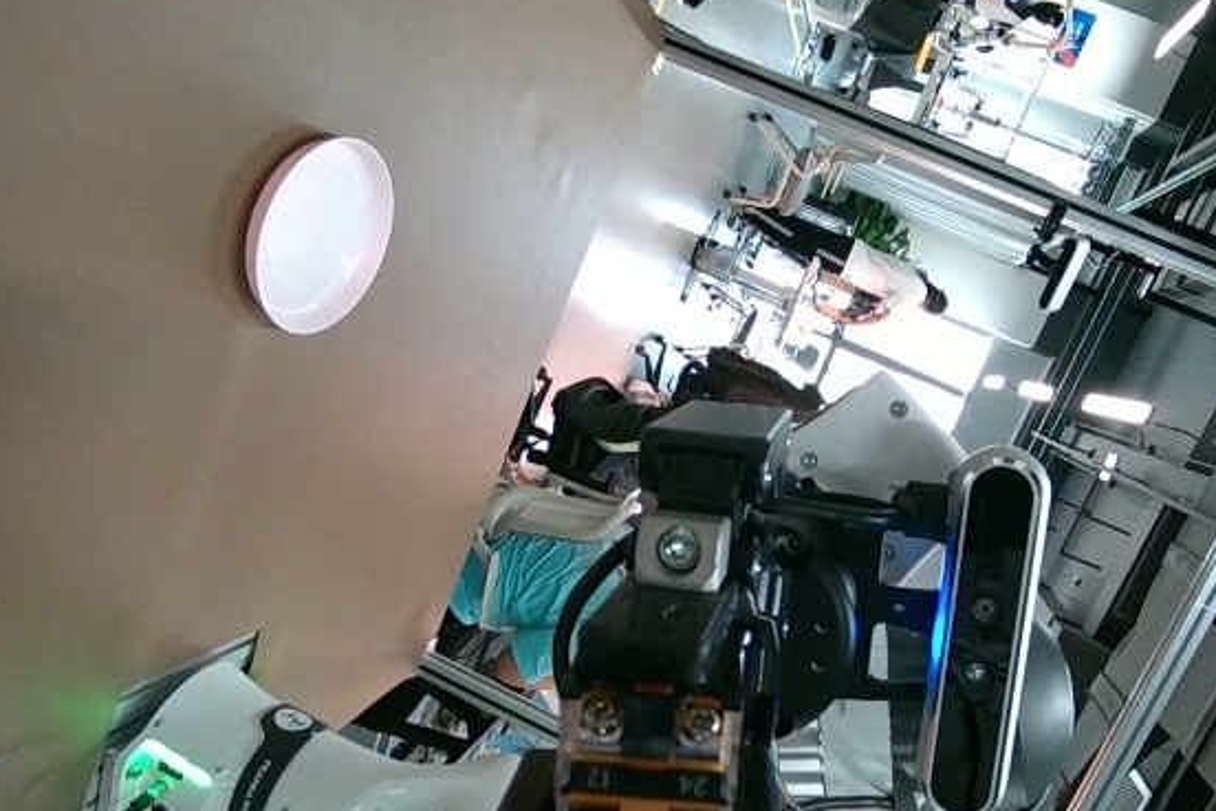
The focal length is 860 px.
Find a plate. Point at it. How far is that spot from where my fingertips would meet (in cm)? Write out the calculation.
Where the fingertips would meet: at (647, 795), depth ≈ 16.4 cm
Plate: at (324, 210), depth ≈ 77.4 cm
Forward = object depth - fingertip depth = 77.4 - 16.4 = 61.0 cm
Right of the fingertips ≈ -33.3 cm
Down from the fingertips ≈ -30.1 cm
Straight-line distance = √(forward² + right² + down²) = √(61.0² + (-33.3)² + (-30.1)²) = 75.7 cm
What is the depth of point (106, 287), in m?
0.592
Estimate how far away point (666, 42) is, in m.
1.384
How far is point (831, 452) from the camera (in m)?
0.381
